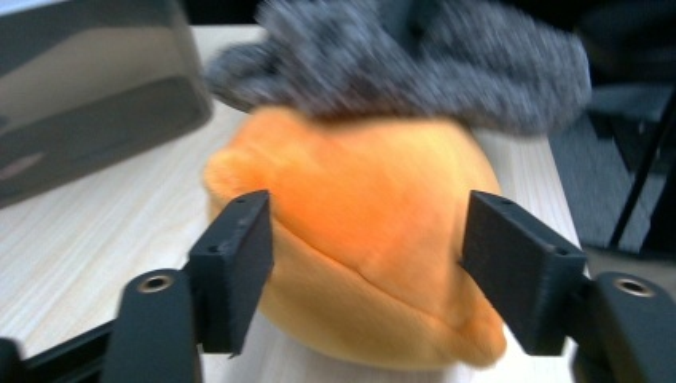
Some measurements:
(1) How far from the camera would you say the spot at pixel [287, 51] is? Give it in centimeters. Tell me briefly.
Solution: From the lens, the spot at pixel [287, 51] is about 13 cm away.
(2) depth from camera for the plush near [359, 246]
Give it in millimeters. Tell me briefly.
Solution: The plush near [359, 246] sits 95 mm from the camera.
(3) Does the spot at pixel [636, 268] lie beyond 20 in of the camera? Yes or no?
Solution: no
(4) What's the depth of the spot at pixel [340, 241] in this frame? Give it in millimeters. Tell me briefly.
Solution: The spot at pixel [340, 241] appears at a camera distance of 95 mm.
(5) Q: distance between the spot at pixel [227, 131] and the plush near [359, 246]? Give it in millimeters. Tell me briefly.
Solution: From the spot at pixel [227, 131] to the plush near [359, 246] it is 238 mm.
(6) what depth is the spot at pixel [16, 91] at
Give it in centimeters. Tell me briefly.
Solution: The spot at pixel [16, 91] has a depth from the camera of 22 cm.
